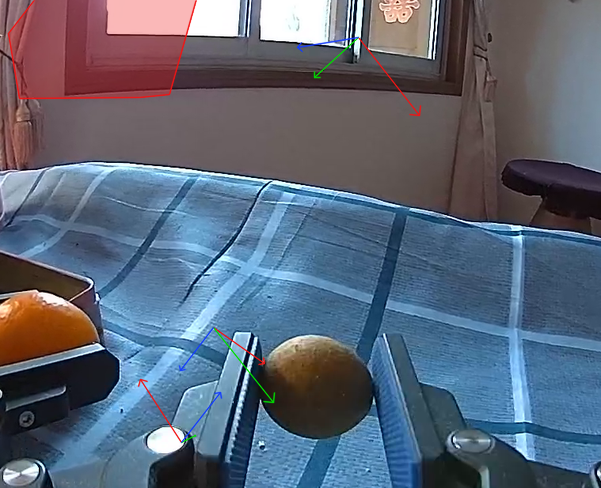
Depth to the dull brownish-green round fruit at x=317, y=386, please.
0.11 m
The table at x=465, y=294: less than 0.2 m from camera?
No
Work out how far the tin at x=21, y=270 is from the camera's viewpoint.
0.30 m
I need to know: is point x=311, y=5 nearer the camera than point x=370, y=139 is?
Yes
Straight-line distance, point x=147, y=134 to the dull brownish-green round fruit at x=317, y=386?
1.30 m
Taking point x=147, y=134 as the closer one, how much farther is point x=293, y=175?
0.41 m
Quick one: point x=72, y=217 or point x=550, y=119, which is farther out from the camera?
Point x=550, y=119
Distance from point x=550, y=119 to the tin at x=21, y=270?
2.46 m
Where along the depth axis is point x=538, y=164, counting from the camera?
1.98 m
